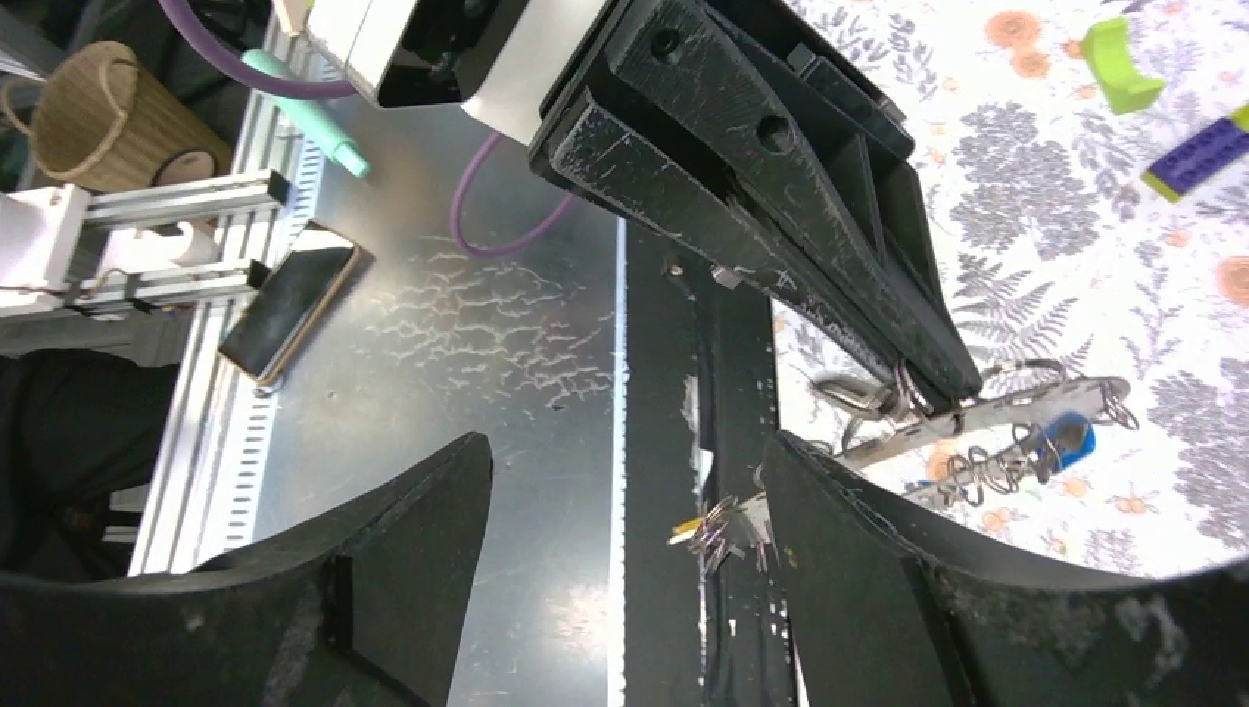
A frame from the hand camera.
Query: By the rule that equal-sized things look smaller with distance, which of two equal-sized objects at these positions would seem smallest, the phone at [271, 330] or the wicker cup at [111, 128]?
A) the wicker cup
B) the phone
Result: A
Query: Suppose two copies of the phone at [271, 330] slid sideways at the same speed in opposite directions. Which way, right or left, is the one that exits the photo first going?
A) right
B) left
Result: B
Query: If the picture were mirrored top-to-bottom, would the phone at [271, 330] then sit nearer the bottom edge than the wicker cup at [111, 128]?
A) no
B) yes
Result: A
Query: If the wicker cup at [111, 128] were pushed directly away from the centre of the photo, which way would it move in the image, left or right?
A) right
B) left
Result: B
